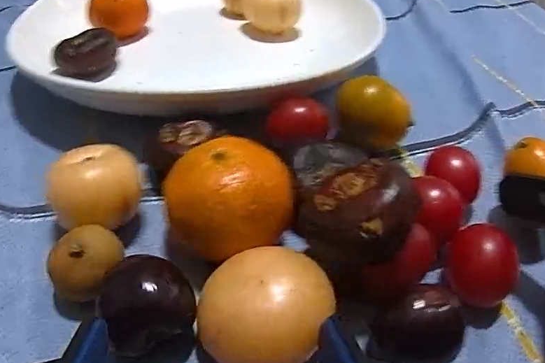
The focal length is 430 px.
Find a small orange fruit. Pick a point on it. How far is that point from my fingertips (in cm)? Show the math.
Where the fingertips would meet: pixel (209, 331), depth ≈ 13.1 cm
Small orange fruit: pixel (229, 191), depth ≈ 14.1 cm
Forward = object depth − fingertip depth = 14.1 − 13.1 = 1.0 cm
Right of the fingertips ≈ 0.7 cm
Down from the fingertips ≈ -4.4 cm
Total distance = √(forward² + right² + down²) = √(1.0² + 0.7² + (-4.4)²) = 4.6 cm
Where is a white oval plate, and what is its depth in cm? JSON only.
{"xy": [194, 59], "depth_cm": 26.4}
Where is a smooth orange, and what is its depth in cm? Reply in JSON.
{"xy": [532, 157], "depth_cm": 14.1}
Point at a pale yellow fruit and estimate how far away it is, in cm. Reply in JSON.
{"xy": [94, 184], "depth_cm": 15.5}
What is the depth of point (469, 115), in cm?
22.5
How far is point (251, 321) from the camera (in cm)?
11.6
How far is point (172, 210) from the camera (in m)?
0.15
